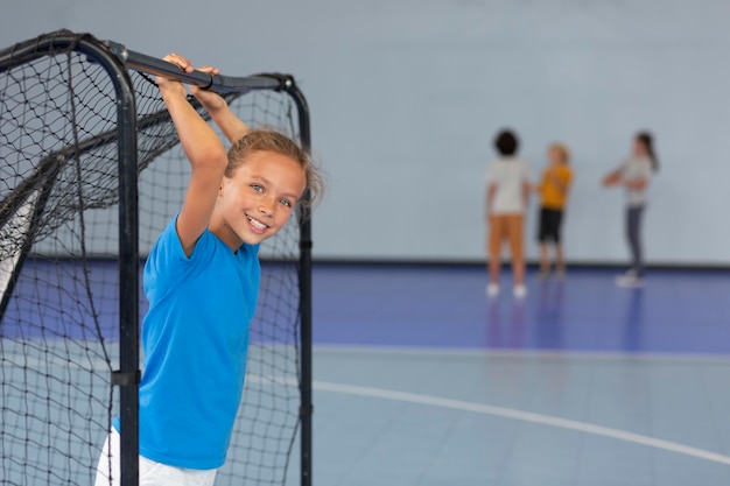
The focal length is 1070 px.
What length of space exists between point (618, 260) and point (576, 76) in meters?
2.63

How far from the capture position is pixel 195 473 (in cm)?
298

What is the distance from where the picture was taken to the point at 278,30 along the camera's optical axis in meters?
15.2

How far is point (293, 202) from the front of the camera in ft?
10.2

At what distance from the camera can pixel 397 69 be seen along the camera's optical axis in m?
15.0

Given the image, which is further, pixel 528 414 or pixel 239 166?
pixel 528 414

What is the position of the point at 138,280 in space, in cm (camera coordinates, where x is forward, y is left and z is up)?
(276, 58, -10)

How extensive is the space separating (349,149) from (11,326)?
627cm

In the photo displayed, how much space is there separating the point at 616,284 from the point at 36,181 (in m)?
10.9

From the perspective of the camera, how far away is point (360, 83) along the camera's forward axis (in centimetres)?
1517

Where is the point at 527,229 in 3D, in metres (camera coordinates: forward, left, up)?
(15.10, -2.29, 0.20)

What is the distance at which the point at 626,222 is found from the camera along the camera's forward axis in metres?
13.8

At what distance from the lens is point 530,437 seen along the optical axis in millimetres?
6449

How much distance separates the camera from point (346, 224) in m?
15.4

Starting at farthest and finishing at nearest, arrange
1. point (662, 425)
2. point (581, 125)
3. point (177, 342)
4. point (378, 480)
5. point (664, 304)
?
point (581, 125) → point (664, 304) → point (662, 425) → point (378, 480) → point (177, 342)

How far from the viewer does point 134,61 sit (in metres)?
2.87

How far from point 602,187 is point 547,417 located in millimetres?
8407

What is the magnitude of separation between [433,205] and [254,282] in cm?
1214

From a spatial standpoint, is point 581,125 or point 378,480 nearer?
point 378,480

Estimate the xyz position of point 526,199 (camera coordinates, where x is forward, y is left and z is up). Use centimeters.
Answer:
(1274, -192, 51)

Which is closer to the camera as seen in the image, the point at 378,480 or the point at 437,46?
the point at 378,480

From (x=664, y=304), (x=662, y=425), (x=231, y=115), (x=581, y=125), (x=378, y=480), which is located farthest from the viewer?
(x=581, y=125)

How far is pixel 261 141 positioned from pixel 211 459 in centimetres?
91
